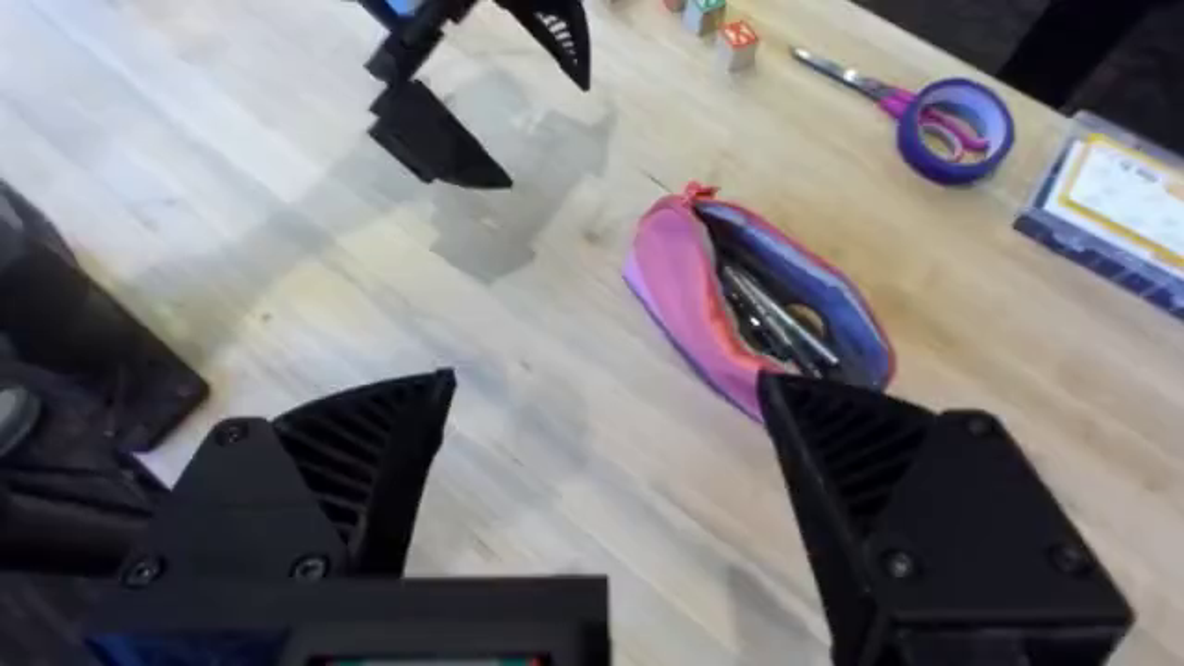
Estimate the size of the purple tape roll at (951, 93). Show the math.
Actual size: about 10.3 cm
Edges: (916, 171), (995, 92)
Apparent size = sqrt((995 - 916)^2 + (171 - 92)^2) = 112 px
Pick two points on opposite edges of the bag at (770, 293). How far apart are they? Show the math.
Actual size: about 12.5 cm
Edges: (695, 369), (812, 253)
Apparent size = sqrt((812 - 695)^2 + (369 - 253)^2) = 165 px
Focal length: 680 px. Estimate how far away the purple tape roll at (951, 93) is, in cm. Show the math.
Depth = focal length * actual size / apparent size = 680 * 10.3 / 112 = 62.5 cm
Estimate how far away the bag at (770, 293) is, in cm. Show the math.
Depth = focal length * actual size / apparent size = 680 * 12.5 / 165 = 51.5 cm
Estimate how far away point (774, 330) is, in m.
0.52
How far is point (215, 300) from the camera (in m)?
0.56
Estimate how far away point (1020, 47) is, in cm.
139.9
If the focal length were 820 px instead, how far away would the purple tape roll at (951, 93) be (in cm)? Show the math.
Depth = focal length * actual size / apparent size = 820 * 10.3 / 112 = 75.4 cm
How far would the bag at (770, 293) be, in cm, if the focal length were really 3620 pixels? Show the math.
Depth = focal length * actual size / apparent size = 3620 * 12.5 / 165 = 274.2 cm
